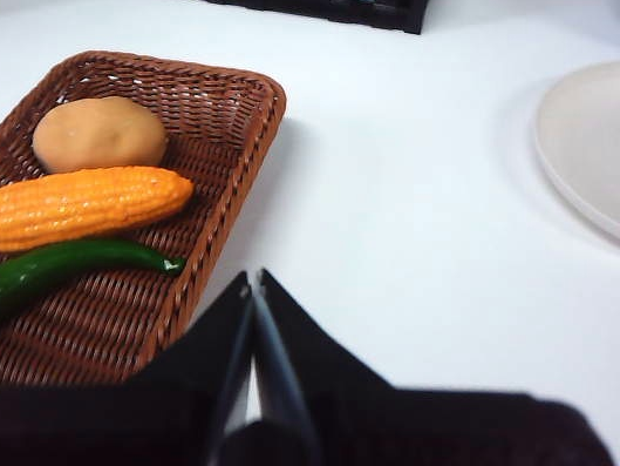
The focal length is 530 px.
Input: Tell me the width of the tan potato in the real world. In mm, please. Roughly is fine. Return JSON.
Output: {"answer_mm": 48}
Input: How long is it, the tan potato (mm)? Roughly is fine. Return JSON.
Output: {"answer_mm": 90}
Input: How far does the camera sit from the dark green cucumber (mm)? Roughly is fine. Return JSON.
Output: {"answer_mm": 322}
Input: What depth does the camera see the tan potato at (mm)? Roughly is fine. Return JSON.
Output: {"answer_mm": 359}
